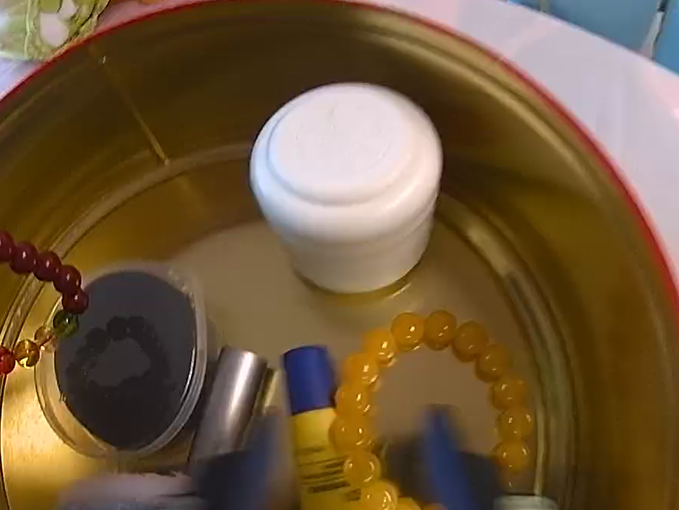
[request] Quick check: width of the blue cap?
[reply] Best guess: 0.6 in.
